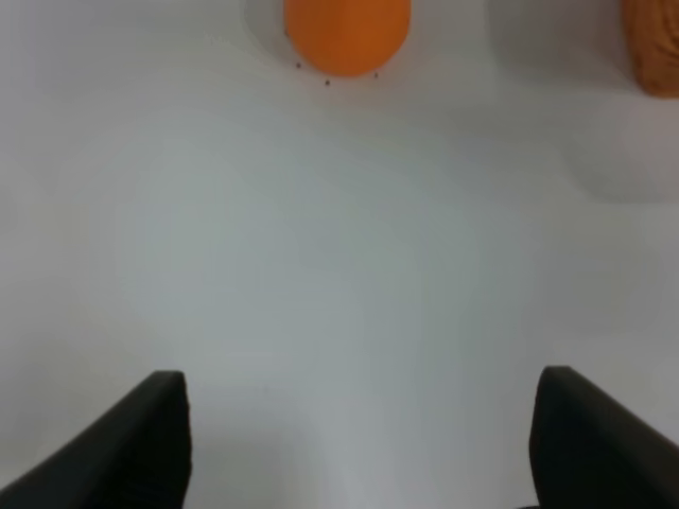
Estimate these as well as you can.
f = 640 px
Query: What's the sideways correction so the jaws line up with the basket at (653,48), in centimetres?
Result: My estimate is 17.8 cm to the right.
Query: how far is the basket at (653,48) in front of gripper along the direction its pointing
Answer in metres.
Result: That'd be 0.295 m.
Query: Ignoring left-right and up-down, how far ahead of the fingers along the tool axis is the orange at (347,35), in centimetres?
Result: Looks like 31.1 cm.
